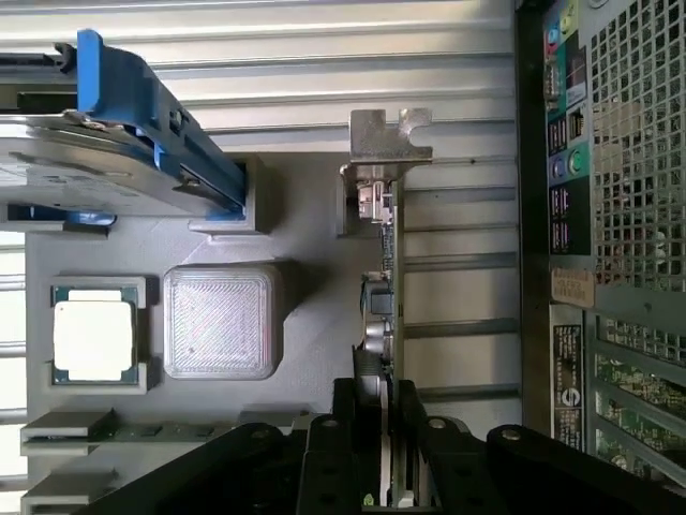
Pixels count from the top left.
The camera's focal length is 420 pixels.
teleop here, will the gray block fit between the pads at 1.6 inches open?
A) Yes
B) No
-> A
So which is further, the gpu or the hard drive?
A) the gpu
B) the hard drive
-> A
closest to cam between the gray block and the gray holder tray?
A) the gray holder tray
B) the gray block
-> B
